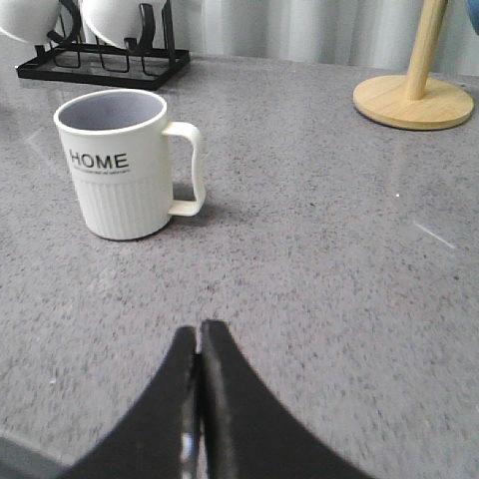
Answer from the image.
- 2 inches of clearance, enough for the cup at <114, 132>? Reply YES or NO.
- NO.
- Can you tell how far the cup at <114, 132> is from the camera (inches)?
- 13 inches.
